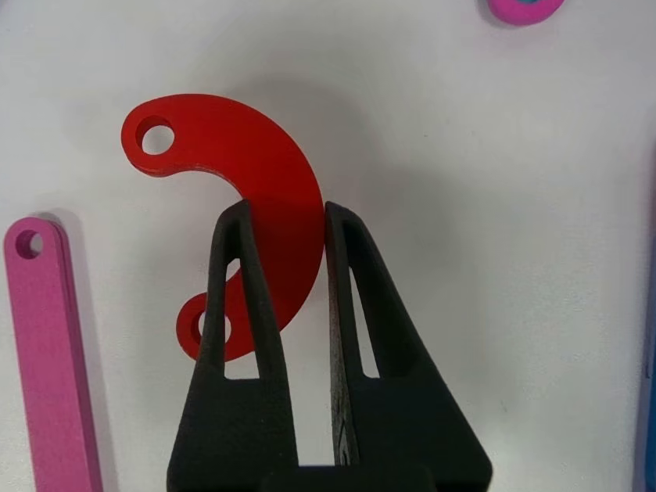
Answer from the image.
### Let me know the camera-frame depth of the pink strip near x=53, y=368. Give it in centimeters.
It's 14.0 cm away.

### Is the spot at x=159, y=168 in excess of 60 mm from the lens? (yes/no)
yes

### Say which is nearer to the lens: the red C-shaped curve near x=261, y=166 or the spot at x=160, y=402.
the red C-shaped curve near x=261, y=166

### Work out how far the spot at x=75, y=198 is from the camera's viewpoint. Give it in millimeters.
About 149 mm.

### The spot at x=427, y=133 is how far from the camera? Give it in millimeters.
That's 150 mm.

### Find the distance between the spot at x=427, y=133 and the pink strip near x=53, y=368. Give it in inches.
They're about 5.1 in apart.

